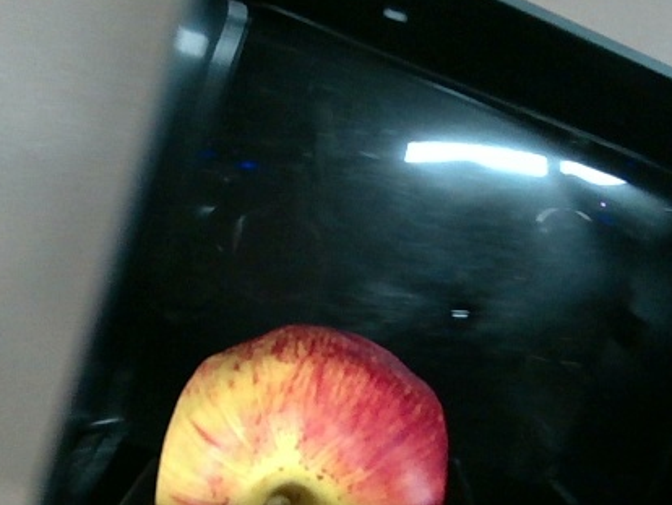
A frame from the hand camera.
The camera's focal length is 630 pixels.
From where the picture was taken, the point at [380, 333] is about 0.32 metres away.
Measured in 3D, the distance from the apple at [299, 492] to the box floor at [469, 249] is 0.21 metres.
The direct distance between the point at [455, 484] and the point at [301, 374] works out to 0.04 metres.
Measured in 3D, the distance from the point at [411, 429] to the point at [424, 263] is 0.19 metres.
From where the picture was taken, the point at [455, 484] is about 0.14 metres away.
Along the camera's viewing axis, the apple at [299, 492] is 0.13 metres out.
